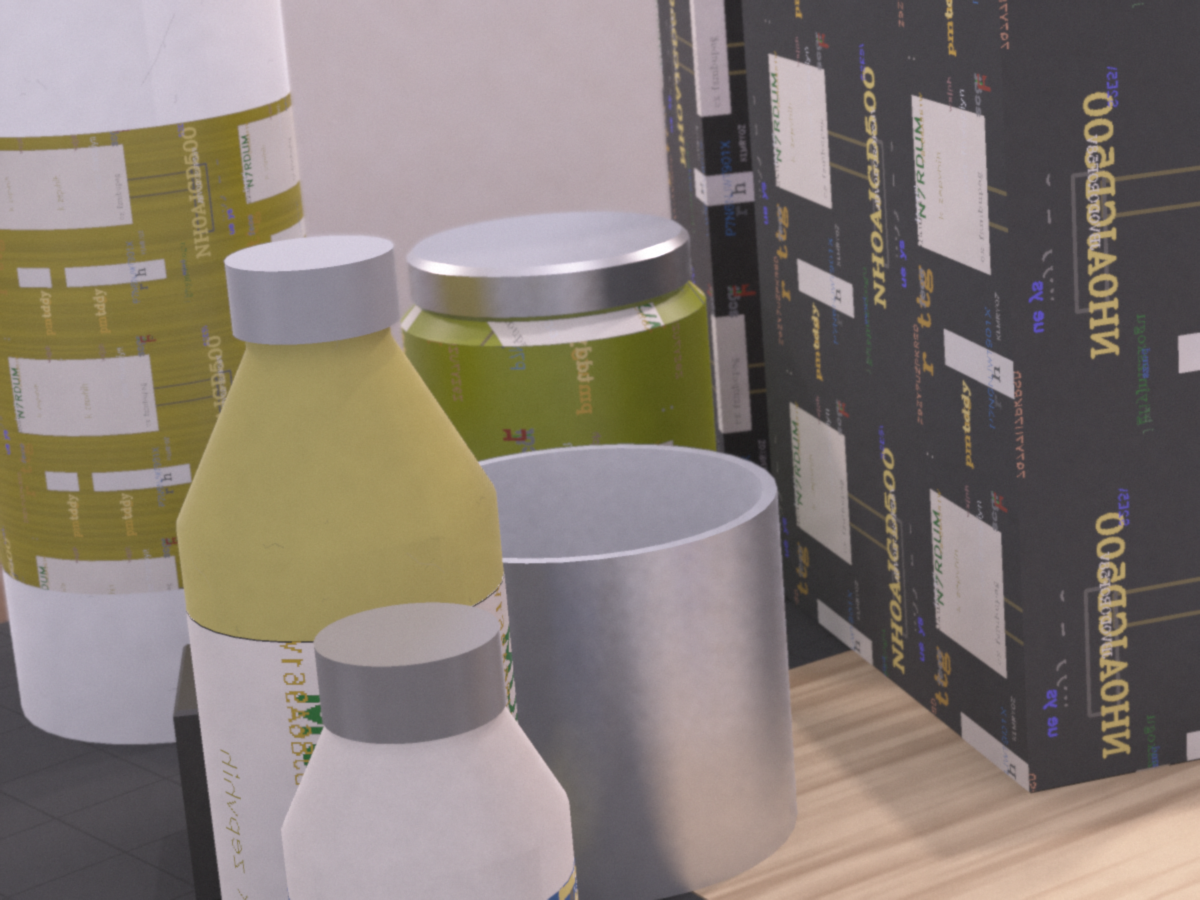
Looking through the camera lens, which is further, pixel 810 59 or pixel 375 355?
pixel 810 59

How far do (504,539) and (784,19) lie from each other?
0.156 meters

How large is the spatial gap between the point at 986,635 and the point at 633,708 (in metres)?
0.101

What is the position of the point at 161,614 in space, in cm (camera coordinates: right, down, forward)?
(-10.9, 4.1, 67.7)

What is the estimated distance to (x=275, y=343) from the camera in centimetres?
47.2

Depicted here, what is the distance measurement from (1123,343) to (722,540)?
101mm

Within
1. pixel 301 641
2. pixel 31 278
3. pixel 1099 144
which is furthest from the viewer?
pixel 31 278

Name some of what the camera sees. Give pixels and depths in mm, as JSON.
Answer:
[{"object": "mug", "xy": [651, 658], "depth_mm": 560}]

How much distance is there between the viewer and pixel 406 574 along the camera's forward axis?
0.471 meters

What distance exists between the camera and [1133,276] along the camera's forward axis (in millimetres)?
587

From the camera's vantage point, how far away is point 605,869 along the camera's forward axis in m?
0.570

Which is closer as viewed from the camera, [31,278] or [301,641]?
[301,641]

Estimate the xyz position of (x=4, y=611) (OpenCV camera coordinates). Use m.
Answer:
(-0.644, 0.175, 2.937)

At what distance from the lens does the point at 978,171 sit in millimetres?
586

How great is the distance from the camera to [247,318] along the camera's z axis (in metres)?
0.474

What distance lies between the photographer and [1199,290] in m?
0.593

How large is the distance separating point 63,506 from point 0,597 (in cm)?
237.7

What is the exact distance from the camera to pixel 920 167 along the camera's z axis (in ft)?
2.023
